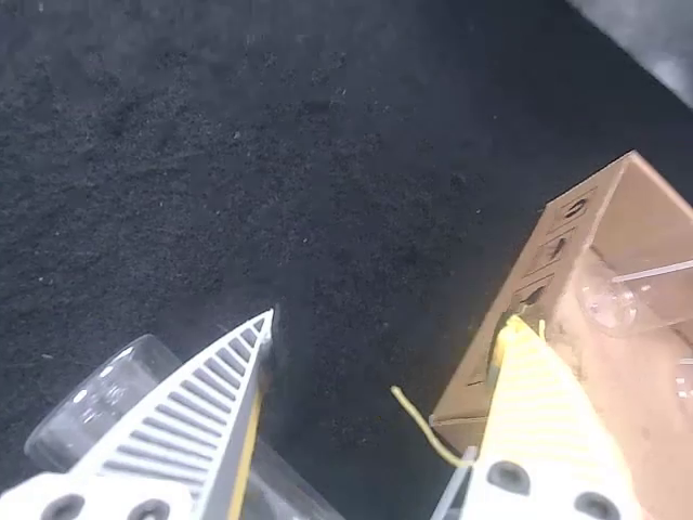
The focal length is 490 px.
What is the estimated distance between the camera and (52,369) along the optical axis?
0.506 feet

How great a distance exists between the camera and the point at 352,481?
173mm

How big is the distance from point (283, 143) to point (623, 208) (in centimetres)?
17.1

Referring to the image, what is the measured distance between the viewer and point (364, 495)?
173mm

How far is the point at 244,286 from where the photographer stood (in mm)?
188

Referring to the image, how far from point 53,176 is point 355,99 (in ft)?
0.464

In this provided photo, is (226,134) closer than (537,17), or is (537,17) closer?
(226,134)

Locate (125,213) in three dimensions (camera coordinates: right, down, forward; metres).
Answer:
(-0.077, -0.014, 0.182)

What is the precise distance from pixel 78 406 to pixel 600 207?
20.9 centimetres

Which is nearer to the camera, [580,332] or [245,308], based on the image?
[245,308]

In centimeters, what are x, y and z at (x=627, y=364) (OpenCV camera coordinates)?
(14.7, 5.6, 24.9)

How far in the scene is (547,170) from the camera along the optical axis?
0.920 feet

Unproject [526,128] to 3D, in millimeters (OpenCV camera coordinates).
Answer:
(113, -73, 290)

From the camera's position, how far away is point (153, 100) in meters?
0.206

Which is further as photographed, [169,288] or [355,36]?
[355,36]

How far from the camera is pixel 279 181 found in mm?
213

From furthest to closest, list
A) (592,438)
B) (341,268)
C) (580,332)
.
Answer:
(580,332) > (341,268) > (592,438)

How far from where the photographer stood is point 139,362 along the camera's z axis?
0.467 feet

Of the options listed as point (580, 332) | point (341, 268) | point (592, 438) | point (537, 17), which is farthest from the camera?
point (537, 17)

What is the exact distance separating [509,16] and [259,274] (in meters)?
0.263

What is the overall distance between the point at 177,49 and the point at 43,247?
0.107 meters

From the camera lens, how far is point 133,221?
182 mm

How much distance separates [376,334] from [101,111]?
0.141 m
